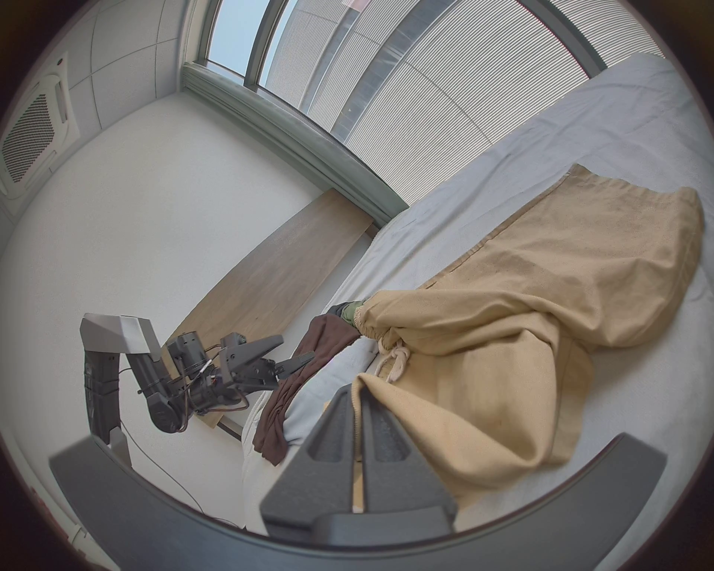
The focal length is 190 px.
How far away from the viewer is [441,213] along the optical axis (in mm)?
565

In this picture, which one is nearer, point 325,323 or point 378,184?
point 325,323

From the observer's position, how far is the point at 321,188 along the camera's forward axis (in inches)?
52.34

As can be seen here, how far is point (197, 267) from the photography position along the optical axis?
0.791 metres

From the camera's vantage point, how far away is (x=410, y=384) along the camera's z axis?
7.89 inches

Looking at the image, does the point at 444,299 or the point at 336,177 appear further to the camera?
the point at 336,177

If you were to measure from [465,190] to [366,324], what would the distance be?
544 mm

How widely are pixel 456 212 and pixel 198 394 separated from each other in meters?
0.660

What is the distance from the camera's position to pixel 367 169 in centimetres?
111.0

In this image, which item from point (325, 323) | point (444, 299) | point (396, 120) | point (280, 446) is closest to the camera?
point (444, 299)

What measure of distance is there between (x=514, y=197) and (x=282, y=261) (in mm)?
974

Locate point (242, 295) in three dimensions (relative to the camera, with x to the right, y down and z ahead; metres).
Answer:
(-0.537, 0.046, 0.824)

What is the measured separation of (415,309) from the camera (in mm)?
186

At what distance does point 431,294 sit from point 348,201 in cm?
128.8

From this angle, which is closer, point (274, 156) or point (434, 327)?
point (434, 327)

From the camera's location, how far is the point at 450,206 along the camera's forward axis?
54.0 cm

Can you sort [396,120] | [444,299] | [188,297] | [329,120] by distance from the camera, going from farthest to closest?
[329,120], [396,120], [188,297], [444,299]

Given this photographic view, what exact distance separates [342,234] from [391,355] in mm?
1030

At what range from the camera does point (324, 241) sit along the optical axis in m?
1.125

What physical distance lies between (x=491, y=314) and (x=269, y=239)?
105.9 centimetres

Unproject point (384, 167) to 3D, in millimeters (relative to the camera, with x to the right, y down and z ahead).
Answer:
(180, -768, 1126)

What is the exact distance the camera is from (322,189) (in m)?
1.333

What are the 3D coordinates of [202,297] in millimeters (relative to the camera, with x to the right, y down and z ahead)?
(-730, 58, 759)
